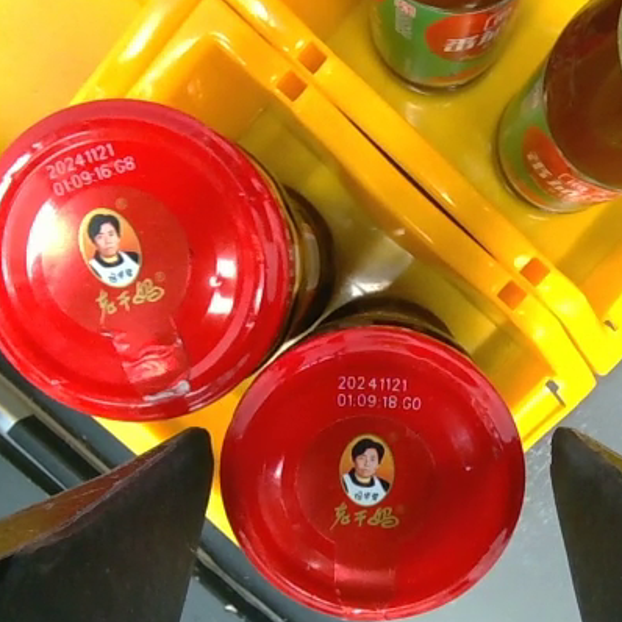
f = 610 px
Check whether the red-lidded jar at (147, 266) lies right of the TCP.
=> Nope.
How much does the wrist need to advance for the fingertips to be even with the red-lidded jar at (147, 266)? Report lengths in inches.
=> 0.4
